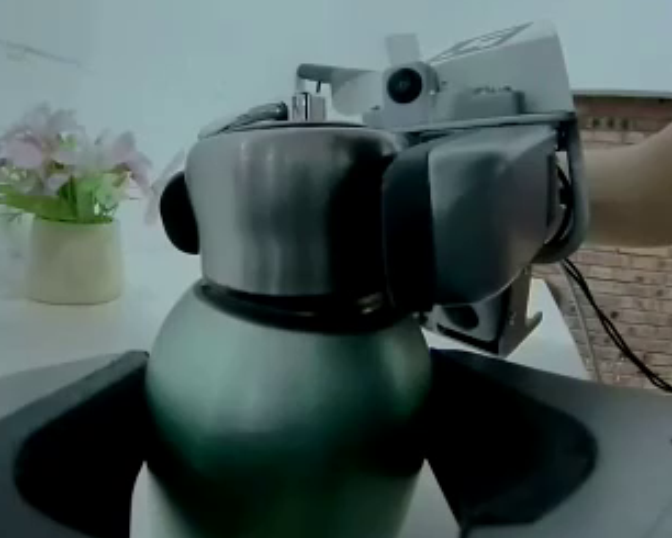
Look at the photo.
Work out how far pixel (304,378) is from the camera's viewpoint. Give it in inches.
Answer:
3.3 inches
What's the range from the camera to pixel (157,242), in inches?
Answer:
21.5 inches
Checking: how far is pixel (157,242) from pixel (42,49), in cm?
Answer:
37.0 centimetres
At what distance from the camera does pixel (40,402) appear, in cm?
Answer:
6.2 centimetres
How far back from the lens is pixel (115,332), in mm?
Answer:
233 millimetres
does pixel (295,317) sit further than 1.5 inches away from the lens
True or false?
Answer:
True
